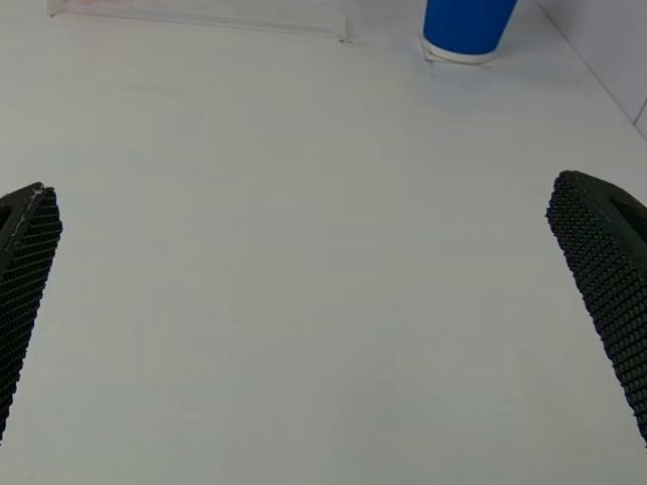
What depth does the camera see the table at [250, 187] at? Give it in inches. 14.0 inches
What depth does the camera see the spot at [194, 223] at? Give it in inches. 12.8 inches
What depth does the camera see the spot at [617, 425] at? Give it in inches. 10.7 inches
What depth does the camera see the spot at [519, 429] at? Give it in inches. 10.4 inches
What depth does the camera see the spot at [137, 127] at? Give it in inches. 15.2 inches
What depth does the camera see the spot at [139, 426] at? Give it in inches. 9.3 inches
